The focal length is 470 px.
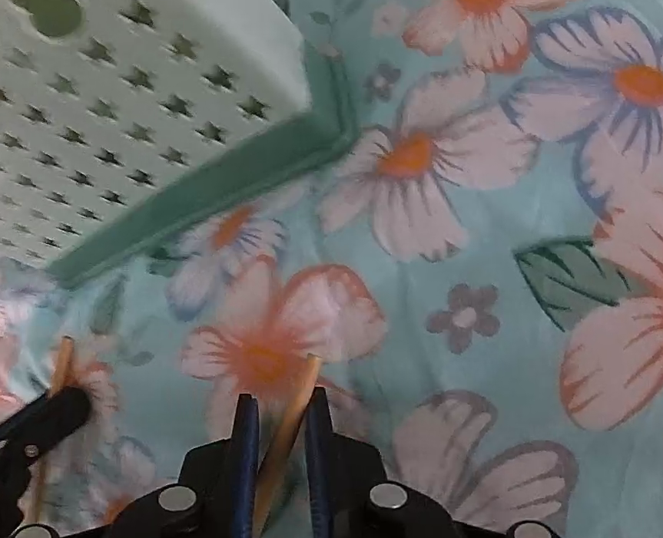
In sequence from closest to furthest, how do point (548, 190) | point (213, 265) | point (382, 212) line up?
1. point (548, 190)
2. point (382, 212)
3. point (213, 265)

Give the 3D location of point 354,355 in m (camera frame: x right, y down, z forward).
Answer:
(0.006, 0.023, 0.124)

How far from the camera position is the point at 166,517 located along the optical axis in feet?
0.226

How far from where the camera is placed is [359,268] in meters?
0.132

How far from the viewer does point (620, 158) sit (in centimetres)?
10.0

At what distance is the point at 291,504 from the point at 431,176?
0.321 ft

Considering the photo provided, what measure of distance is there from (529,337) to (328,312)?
0.056 metres

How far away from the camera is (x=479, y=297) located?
0.366 ft

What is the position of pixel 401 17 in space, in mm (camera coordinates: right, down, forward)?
(28, -95, 159)

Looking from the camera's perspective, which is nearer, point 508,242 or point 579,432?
point 579,432

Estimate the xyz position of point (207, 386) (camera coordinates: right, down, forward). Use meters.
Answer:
(-0.040, 0.038, 0.146)

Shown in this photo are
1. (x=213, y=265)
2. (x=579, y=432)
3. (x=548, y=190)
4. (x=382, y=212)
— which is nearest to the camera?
(x=579, y=432)

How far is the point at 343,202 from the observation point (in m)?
0.144

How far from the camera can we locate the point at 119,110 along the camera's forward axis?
0.450 feet

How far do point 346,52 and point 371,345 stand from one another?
11.7 cm

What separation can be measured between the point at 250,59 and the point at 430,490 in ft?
0.411

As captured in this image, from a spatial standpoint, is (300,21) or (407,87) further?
(300,21)

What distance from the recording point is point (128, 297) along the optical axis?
186mm

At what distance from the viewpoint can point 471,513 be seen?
0.092 metres

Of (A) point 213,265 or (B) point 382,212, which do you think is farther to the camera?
(A) point 213,265

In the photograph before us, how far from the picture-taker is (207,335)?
0.153 m

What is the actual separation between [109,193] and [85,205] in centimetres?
1.4

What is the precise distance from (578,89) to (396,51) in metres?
0.070
